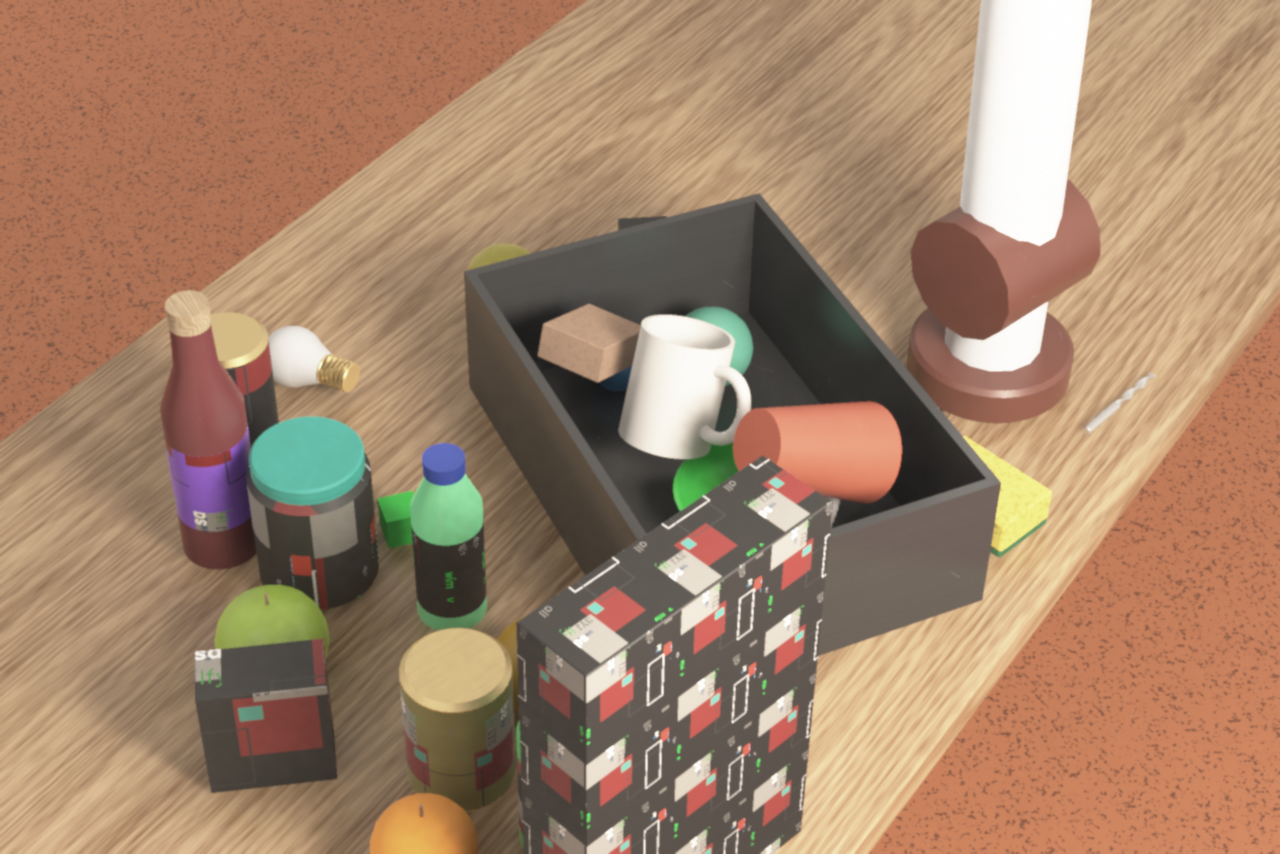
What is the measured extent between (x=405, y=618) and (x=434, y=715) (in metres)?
0.210

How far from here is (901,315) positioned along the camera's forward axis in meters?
1.947

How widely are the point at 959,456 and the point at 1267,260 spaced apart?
0.513 metres

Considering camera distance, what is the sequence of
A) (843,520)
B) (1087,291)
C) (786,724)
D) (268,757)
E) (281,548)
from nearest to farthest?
(786,724), (268,757), (281,548), (843,520), (1087,291)

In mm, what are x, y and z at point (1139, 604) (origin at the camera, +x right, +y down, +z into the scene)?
(607, 216, 2771)

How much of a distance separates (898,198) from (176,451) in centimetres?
75.1

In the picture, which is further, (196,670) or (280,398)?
(280,398)

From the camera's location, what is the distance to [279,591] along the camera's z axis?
1.595 metres

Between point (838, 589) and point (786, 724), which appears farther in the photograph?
point (838, 589)

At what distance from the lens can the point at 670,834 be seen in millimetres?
1393

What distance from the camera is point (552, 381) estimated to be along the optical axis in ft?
6.141

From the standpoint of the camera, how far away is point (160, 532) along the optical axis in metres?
1.738

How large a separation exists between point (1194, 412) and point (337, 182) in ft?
5.897

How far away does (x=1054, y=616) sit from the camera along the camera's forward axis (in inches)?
108.44

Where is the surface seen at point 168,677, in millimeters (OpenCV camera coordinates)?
(-337, 179, 1629)

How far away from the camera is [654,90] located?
2.199 meters

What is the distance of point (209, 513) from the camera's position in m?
1.671
